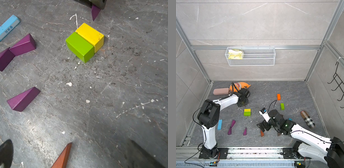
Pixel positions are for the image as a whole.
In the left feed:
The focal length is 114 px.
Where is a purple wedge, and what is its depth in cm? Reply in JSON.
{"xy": [95, 13], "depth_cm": 25.7}
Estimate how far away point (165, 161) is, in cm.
16.9
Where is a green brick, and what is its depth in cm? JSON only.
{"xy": [80, 46], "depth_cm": 23.8}
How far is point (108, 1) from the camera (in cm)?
30.9
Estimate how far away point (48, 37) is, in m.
0.306
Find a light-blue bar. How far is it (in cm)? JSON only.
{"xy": [6, 27], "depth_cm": 33.4}
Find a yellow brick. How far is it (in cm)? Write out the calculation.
Location: (89, 34)
Edge pixels: (81, 24), (101, 46)
Span in pixels = sqrt((101 - 81)^2 + (46 - 24)^2) = 30 px
Actual span ≈ 6.4 cm
Distance from the camera = focal length * actual span / span in pixels = 114 * 6.4 / 30 = 24.3 cm
